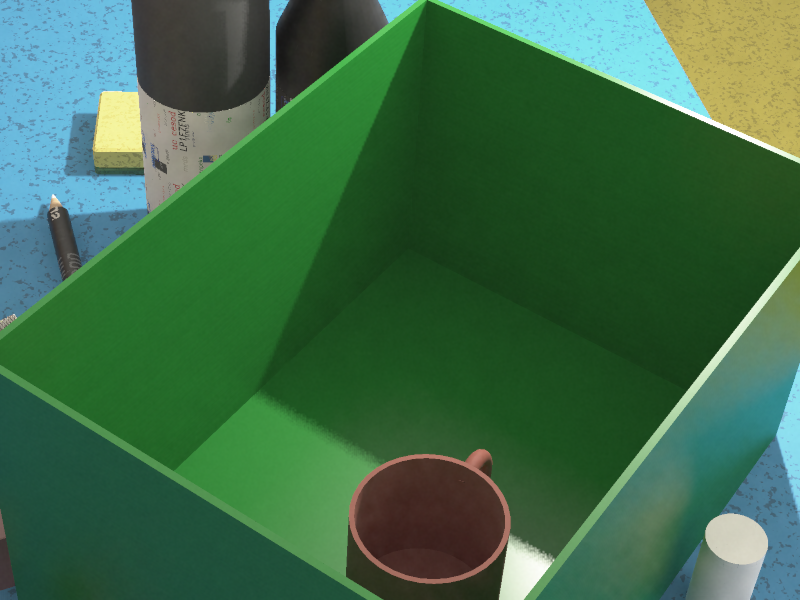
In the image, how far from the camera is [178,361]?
0.977m

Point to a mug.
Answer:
(429, 529)

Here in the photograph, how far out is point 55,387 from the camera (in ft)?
2.871

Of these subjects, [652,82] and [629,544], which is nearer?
[629,544]

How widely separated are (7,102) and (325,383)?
39.2 centimetres

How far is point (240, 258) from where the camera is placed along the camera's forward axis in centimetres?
98.6

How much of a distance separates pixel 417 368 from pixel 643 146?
8.79 inches

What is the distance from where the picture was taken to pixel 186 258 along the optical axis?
3.056 ft

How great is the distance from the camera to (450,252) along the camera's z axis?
3.837ft

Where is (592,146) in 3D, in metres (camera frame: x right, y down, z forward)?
(0.122, -0.097, 1.031)

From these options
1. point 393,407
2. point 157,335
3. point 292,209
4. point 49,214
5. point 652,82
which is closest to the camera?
point 157,335

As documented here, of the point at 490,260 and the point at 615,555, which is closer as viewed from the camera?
the point at 615,555

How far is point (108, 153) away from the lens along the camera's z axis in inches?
48.21

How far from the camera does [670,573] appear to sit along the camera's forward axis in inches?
38.61

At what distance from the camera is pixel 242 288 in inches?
39.56

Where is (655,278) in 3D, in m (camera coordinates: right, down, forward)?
(0.167, -0.014, 1.065)

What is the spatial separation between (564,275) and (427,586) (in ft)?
1.008

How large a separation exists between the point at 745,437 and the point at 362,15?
356 millimetres
